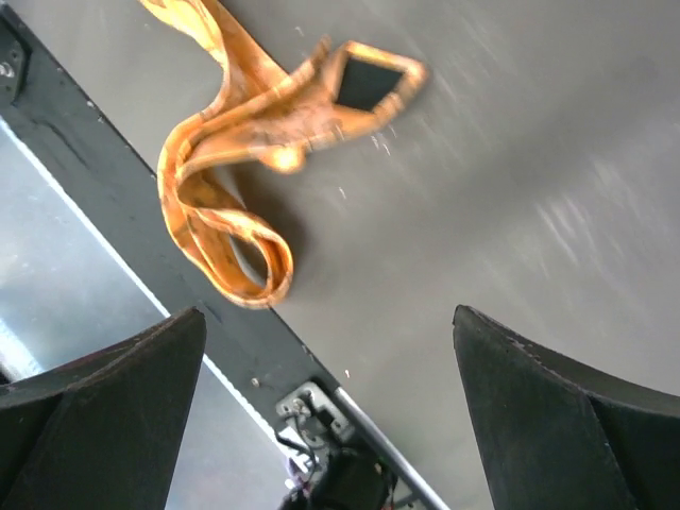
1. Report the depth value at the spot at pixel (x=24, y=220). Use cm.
50.4
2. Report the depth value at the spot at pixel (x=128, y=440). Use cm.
9.2
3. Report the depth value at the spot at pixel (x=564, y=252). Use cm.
25.1
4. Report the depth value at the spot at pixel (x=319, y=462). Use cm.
41.1
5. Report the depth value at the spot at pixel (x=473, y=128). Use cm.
24.9
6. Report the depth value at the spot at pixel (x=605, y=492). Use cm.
6.8
